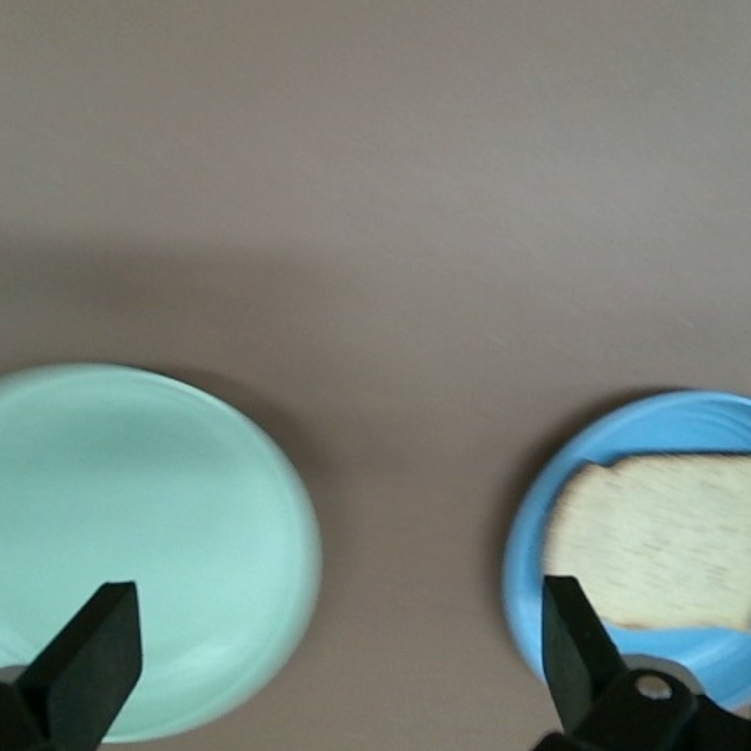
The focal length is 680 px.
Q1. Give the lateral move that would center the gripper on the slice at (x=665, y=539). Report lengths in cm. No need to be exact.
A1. 17 centimetres to the right

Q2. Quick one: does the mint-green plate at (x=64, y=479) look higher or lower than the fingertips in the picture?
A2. higher

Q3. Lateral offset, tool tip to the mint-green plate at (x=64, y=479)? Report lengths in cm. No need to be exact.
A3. 15 centimetres to the left

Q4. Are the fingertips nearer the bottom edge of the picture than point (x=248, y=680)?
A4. no

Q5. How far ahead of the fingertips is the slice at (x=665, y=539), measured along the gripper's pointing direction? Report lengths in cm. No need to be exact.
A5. 21 centimetres

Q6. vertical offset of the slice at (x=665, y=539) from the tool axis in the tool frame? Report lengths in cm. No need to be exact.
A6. 7 centimetres down

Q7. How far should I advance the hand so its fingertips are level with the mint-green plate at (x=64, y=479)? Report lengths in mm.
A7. 176 millimetres

